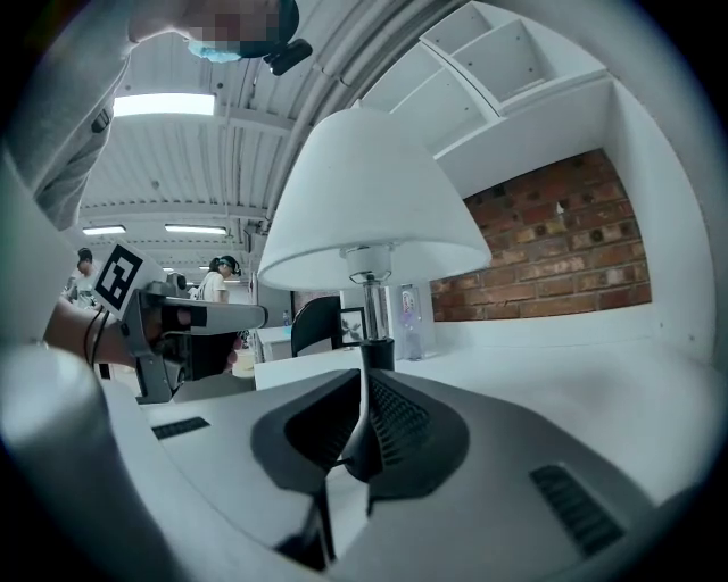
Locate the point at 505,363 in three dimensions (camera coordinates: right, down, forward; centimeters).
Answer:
(33.2, 17.8, 32.1)

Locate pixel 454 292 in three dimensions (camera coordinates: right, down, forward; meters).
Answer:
(0.347, 0.018, 0.623)

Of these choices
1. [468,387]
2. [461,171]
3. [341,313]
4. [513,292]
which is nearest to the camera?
[468,387]

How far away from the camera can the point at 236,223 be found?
296.8 cm

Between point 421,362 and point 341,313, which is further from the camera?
point 341,313

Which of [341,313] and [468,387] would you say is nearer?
[468,387]

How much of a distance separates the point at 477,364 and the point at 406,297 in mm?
250

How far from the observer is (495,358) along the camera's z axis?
0.361 m

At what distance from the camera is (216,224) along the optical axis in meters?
2.729

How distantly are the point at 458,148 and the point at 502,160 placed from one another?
144 millimetres

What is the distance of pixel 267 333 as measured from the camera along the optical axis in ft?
4.704

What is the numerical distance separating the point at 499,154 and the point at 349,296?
685mm

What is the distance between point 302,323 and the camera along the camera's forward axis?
2.073 ft

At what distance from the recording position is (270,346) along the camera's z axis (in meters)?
1.031

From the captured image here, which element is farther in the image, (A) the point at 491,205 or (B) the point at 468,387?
(A) the point at 491,205

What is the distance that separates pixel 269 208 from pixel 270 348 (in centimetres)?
223.3

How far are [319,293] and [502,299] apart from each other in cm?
155.0

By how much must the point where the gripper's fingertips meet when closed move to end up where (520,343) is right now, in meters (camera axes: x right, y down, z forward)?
(0.445, 0.105, 0.268)

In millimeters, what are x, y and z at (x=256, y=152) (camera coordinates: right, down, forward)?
(-1381, -1725, 1636)

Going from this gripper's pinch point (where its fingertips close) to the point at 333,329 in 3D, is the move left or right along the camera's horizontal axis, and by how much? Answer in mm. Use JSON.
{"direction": "left", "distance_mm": 130}

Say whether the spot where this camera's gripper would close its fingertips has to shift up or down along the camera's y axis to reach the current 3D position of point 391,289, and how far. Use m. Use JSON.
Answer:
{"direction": "up", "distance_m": 0.050}

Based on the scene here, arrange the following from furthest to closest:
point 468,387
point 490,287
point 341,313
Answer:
point 341,313, point 490,287, point 468,387

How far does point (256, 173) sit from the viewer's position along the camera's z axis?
197.4cm

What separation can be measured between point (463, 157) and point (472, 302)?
46.9 cm

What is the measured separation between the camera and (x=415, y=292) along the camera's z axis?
1.530 ft

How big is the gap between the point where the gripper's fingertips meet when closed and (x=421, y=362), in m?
0.401

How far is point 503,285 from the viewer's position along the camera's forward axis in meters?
0.479
